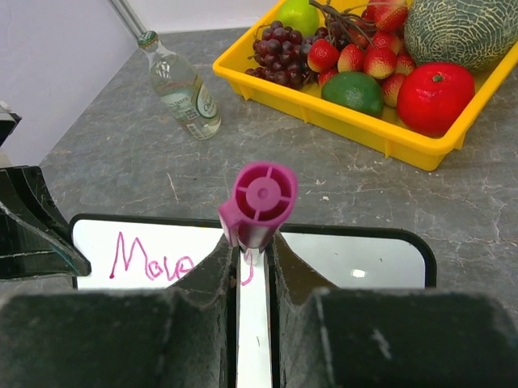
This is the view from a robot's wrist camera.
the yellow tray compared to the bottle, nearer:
The yellow tray.
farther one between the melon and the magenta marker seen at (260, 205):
The melon.
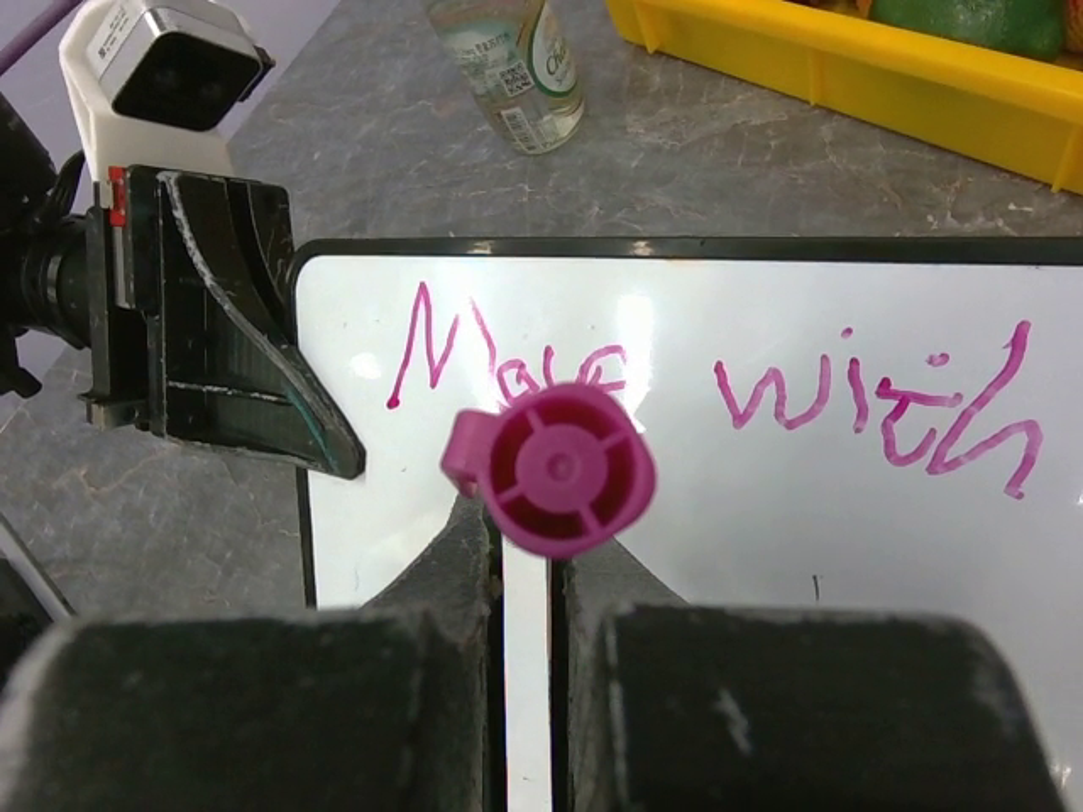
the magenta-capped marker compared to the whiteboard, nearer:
The magenta-capped marker.
